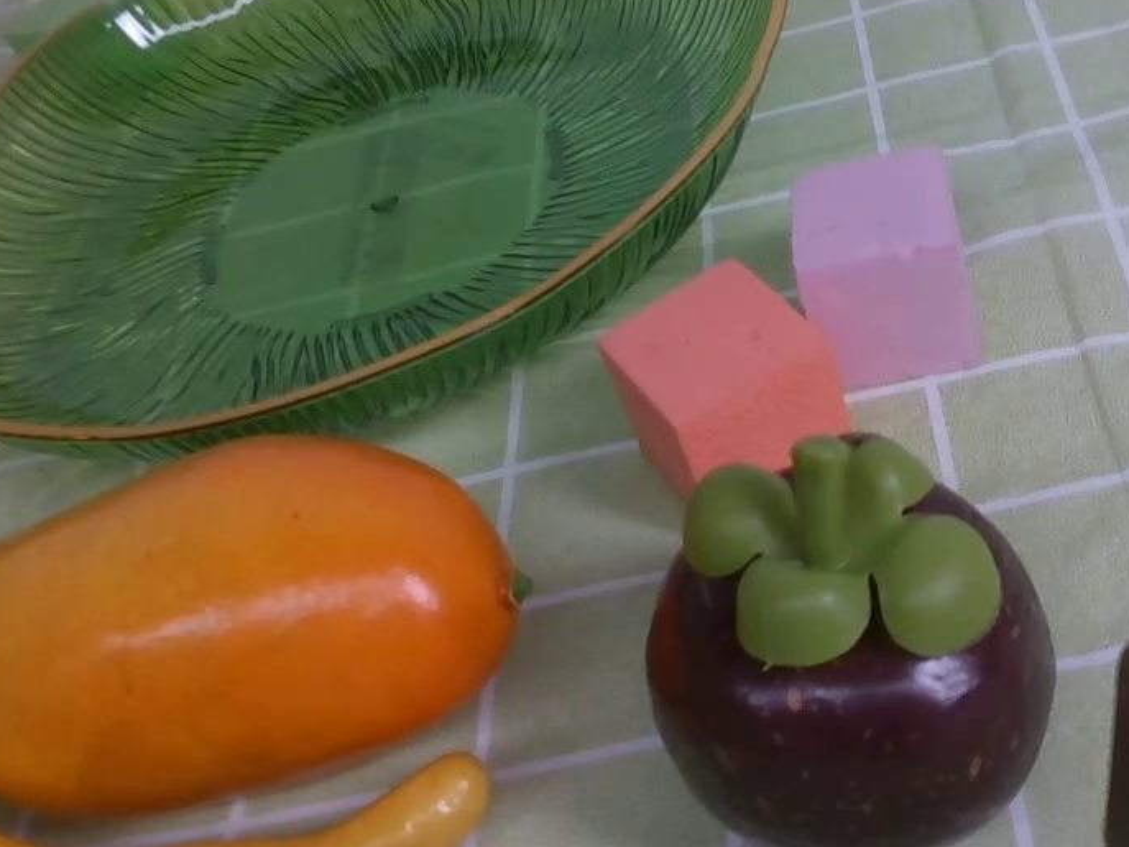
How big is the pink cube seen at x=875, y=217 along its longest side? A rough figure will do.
5 cm
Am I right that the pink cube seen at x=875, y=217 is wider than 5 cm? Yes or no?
no
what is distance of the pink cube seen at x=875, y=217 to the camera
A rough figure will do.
31 cm
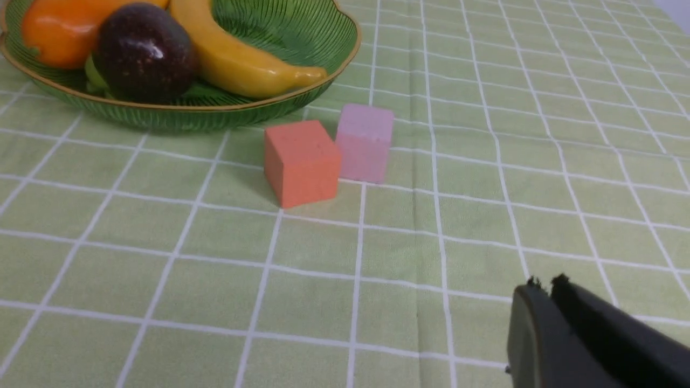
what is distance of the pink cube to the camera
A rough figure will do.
31 cm
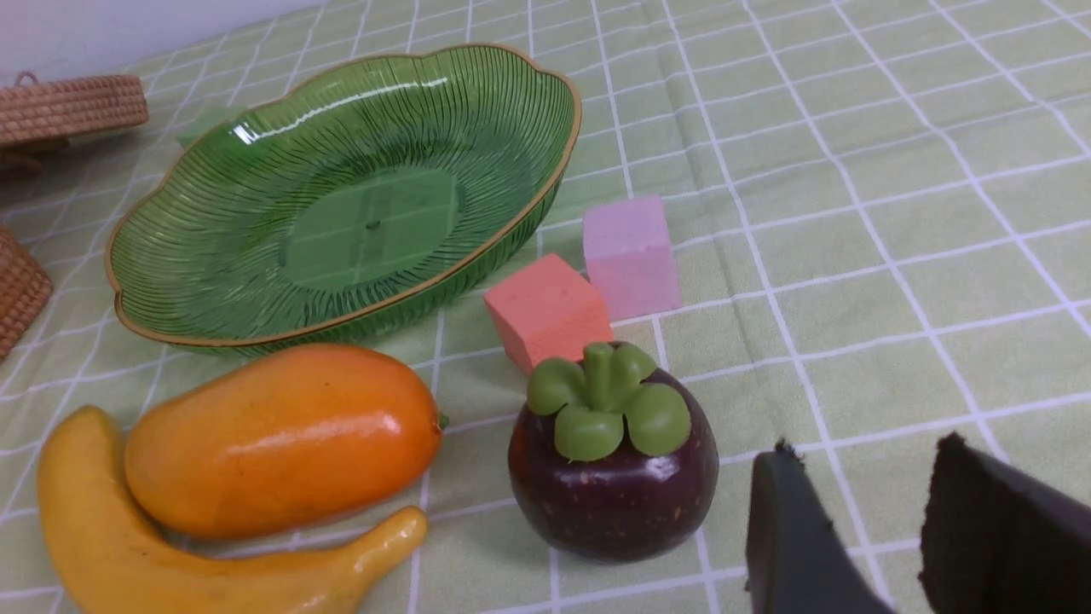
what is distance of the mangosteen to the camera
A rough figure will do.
21 cm
